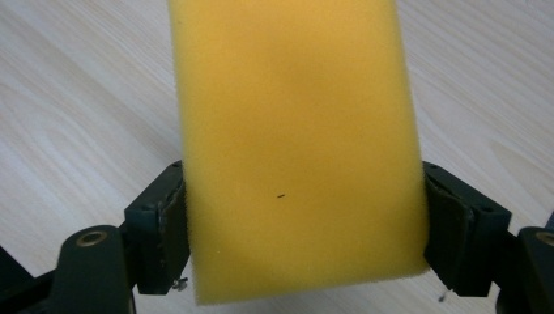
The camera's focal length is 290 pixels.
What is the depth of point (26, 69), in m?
0.189
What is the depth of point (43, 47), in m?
0.194
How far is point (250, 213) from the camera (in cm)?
7.9
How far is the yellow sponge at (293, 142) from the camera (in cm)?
8.5
